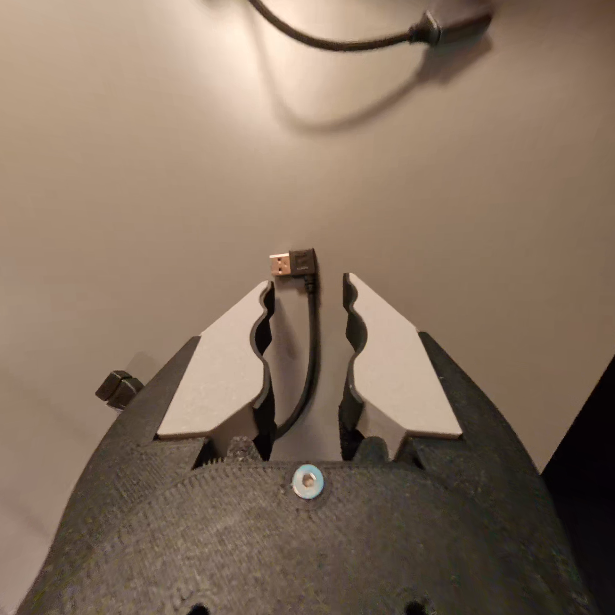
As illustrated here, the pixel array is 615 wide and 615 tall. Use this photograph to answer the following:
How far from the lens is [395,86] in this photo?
0.15 metres

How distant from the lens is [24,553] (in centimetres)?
18.4

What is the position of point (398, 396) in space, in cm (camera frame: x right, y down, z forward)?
(2.5, 2.5, 7.1)

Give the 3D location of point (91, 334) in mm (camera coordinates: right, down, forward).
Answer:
(-148, 19, 177)

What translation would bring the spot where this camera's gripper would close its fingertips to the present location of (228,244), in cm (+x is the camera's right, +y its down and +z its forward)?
(-5.0, -2.4, 1.1)

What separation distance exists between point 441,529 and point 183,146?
21.5 cm

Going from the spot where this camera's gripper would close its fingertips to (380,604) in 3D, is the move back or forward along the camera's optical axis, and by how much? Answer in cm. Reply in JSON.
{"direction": "back", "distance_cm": 11.5}

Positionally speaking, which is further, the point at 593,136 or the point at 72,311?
the point at 72,311

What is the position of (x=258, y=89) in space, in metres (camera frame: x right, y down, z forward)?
(-0.030, -0.136, 0.161)

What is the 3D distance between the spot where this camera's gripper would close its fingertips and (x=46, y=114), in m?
0.22

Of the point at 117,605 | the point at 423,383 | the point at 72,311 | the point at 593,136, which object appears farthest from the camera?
the point at 72,311

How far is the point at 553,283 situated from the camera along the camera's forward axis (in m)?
0.14

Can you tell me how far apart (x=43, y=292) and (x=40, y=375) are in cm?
5.8

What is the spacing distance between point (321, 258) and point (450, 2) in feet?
0.50

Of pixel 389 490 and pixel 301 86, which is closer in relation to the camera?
pixel 389 490

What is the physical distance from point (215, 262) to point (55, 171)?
13.5 centimetres

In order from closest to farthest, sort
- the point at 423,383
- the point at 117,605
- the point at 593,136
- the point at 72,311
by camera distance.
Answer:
the point at 117,605
the point at 423,383
the point at 593,136
the point at 72,311

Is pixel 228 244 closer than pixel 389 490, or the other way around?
pixel 389 490

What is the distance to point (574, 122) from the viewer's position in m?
0.14

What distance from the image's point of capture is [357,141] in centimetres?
15.3

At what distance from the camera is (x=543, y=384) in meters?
0.14

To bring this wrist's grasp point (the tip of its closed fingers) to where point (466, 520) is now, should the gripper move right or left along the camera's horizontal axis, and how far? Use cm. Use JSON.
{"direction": "right", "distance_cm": 2.8}

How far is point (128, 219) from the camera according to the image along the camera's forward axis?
173mm

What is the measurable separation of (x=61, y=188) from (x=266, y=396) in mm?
220

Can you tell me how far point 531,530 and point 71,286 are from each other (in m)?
0.25

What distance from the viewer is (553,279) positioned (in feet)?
0.45

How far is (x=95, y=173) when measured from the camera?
176mm
